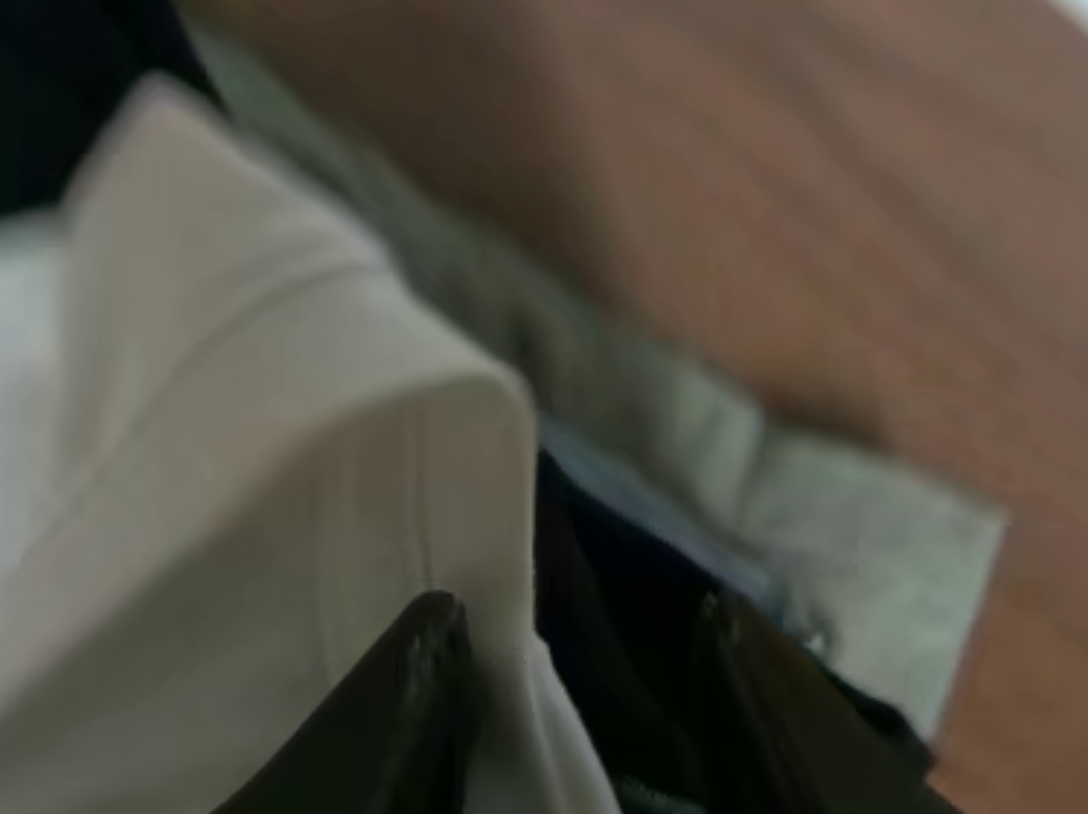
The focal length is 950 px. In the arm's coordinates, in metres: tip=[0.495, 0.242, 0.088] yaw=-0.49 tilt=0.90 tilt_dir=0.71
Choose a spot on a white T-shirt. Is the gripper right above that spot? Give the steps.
White T-shirt: at (27, 452)
Spot straight below the gripper: (364, 648)
Offset right in the image ≈ -0.059 m
Offset up in the image ≈ 0.028 m
Image right, in the arm's axes = (cos(yaw), sin(yaw)) = (cos(-0.49), sin(-0.49)) = (0.882, -0.471)
Image up, in the arm's axes = (-sin(yaw), cos(yaw)) = (0.471, 0.882)
Move = offset right × image right + offset up × image up = -0.059 × (0.882, -0.471) + 0.028 × (0.471, 0.882) = (-0.039, 0.052) m
Goal = tip + move = (0.495, 0.242) + (-0.039, 0.052) = (0.456, 0.294) m
Length of the move = √((-0.039)² + 0.052²) = 0.065 m
Lined up (within 0.02 m)? 0.065 ≥ 0.02, so no
